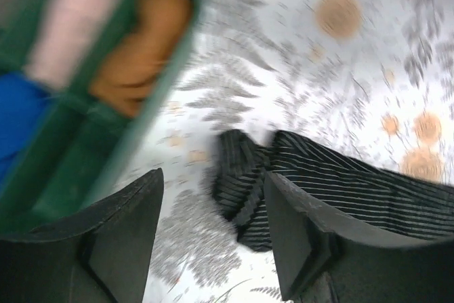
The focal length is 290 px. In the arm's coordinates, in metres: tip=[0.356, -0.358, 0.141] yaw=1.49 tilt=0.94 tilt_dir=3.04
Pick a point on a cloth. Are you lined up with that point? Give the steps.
Cloth: pixel (83, 3)
Spot straight below the gripper: (209, 172)
Error right in the picture ~ -0.098 m
Error up in the picture ~ 0.128 m
Picture right, in the arm's axes = (cos(yaw), sin(yaw)) = (cos(1.49), sin(1.49)) = (0.081, 0.997)
Picture up, in the arm's axes = (-sin(yaw), cos(yaw)) = (-0.997, 0.081)
Move = error right * picture right + error up * picture up = -0.098 * (0.081, 0.997) + 0.128 * (-0.997, 0.081) = (-0.136, -0.087) m
Target = tip + move = (0.356, -0.358) + (-0.136, -0.087) = (0.220, -0.445) m
Length of the move = sqrt((-0.136)**2 + (-0.087)**2) = 0.161 m
Lined up (within 0.02 m)? 0.161 >= 0.02, so no
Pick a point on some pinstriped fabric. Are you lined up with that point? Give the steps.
Pinstriped fabric: pixel (417, 208)
Spot straight below the gripper: (209, 172)
Error right in the picture ~ 0.188 m
Error up in the picture ~ -0.032 m
Picture right, in the arm's axes = (cos(yaw), sin(yaw)) = (cos(1.49), sin(1.49)) = (0.081, 0.997)
Picture up, in the arm's axes = (-sin(yaw), cos(yaw)) = (-0.997, 0.081)
Move = error right * picture right + error up * picture up = 0.188 * (0.081, 0.997) + (-0.032) * (-0.997, 0.081) = (0.047, 0.185) m
Target = tip + move = (0.356, -0.358) + (0.047, 0.185) = (0.403, -0.173) m
Length of the move = sqrt(0.047**2 + 0.185**2) = 0.191 m
Lined up (within 0.02 m)? 0.191 >= 0.02, so no
